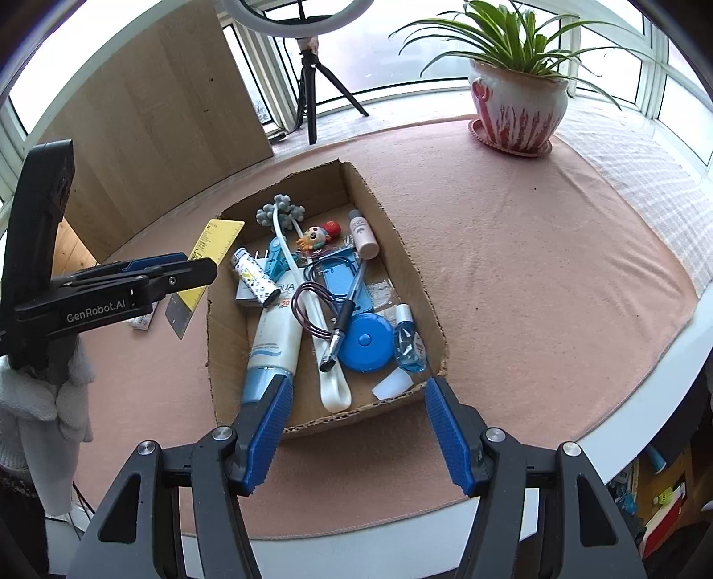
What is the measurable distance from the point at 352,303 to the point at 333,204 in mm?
159

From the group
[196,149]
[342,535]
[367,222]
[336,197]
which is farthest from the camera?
[196,149]

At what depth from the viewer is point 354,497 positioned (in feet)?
0.596

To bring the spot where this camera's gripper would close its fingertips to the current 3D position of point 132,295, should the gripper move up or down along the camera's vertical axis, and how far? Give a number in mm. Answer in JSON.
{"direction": "up", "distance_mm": 43}

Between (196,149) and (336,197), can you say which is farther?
(196,149)

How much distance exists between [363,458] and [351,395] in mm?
54

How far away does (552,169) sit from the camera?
0.308m

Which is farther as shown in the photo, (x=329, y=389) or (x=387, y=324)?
(x=387, y=324)

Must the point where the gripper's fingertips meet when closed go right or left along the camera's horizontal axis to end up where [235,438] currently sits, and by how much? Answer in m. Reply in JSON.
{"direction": "left", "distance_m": 0.038}

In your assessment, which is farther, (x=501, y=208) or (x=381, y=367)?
(x=501, y=208)

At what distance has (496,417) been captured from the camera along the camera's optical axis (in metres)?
0.189

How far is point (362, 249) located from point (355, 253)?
0.036 metres

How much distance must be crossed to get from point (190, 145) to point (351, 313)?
479 mm

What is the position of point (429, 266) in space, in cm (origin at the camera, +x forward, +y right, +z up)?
(26.8, 7.2, 4.3)

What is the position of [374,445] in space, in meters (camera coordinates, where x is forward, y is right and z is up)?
(0.200, 0.013, -0.109)

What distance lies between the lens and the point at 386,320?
0.735ft

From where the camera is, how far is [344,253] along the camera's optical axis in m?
0.284

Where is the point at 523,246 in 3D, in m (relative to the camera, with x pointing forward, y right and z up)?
(0.256, 0.181, 0.068)

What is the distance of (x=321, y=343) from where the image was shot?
0.217 m

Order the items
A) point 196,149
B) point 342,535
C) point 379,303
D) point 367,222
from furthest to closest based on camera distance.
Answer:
point 196,149 → point 367,222 → point 379,303 → point 342,535

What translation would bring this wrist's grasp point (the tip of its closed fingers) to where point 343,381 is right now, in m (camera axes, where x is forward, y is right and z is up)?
(0.077, -0.012, -0.019)

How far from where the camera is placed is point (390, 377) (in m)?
0.206

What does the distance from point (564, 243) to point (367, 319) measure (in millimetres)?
249

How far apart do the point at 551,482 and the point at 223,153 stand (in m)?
0.606

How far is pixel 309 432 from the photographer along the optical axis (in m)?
0.178

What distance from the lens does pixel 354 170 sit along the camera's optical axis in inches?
10.42

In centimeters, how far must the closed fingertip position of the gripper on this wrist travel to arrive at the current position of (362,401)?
8.9
